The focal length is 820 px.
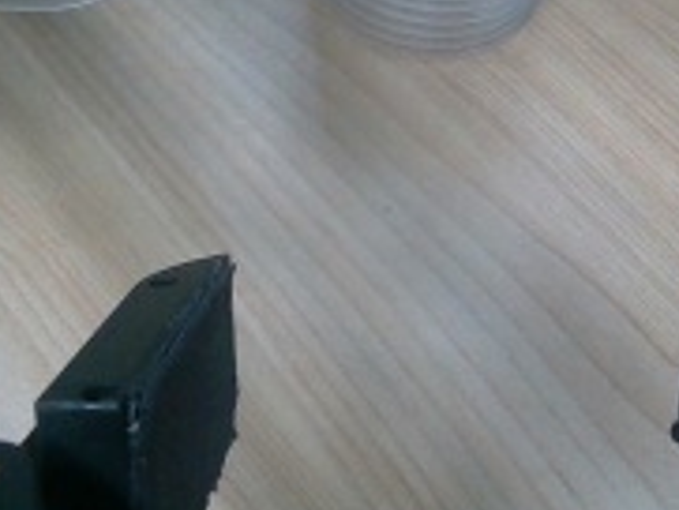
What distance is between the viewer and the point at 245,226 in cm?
20.7

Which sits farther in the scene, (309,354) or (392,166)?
(392,166)

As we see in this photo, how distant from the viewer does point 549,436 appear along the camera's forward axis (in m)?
0.188

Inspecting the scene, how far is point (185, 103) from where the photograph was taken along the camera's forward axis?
0.221 metres

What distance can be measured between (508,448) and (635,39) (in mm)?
128

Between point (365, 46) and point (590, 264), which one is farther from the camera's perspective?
point (365, 46)

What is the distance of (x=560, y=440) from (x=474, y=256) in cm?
5.0

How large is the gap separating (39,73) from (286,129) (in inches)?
2.67

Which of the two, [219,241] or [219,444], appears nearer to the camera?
[219,444]

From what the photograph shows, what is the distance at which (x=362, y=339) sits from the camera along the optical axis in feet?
0.644

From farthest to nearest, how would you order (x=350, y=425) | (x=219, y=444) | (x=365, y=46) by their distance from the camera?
1. (x=365, y=46)
2. (x=350, y=425)
3. (x=219, y=444)

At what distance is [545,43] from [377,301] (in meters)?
0.095

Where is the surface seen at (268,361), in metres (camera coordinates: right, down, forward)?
(-0.016, 0.025, 0.193)

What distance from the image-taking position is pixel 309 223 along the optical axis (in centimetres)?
20.8

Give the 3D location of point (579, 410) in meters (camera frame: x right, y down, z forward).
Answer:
(0.057, 0.037, 0.191)

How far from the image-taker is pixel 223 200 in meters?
0.210

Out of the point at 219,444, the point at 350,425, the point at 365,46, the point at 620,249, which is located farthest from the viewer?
the point at 365,46

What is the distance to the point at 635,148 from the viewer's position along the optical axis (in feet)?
0.727

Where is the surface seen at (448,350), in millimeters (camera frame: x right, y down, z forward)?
(27, 23, 196)

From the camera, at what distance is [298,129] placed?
0.219 m

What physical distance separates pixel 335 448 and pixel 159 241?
67 millimetres

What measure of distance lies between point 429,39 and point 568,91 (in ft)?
0.139

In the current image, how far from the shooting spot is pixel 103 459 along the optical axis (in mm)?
70
